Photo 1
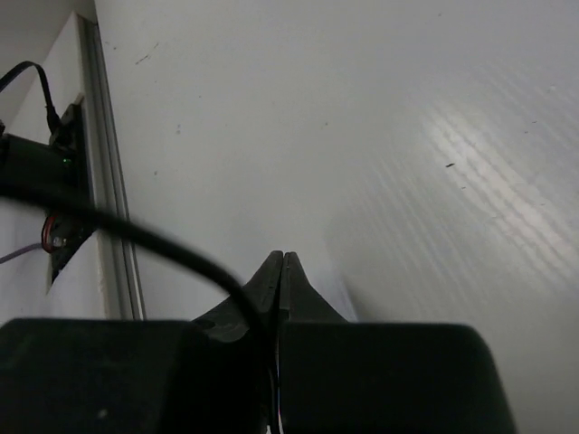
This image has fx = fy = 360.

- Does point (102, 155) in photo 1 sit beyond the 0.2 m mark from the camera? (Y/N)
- Y
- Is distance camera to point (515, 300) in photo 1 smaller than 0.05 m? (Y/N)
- N
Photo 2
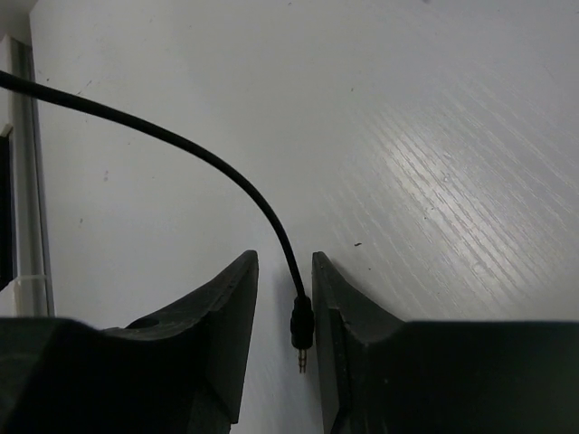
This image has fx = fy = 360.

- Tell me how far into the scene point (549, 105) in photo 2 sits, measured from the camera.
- 0.119 m
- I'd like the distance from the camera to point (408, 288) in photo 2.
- 0.129 m
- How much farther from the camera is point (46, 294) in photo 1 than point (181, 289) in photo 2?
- 0.186 m
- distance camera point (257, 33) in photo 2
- 0.211 m
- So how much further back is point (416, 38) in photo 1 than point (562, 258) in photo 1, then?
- 0.051 m
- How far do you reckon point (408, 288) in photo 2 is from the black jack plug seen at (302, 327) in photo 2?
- 0.044 m
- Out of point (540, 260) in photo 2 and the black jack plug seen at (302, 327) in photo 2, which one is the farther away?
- The black jack plug seen at (302, 327) in photo 2
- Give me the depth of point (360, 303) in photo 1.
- 0.154 m
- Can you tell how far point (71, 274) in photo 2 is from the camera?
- 0.260 m
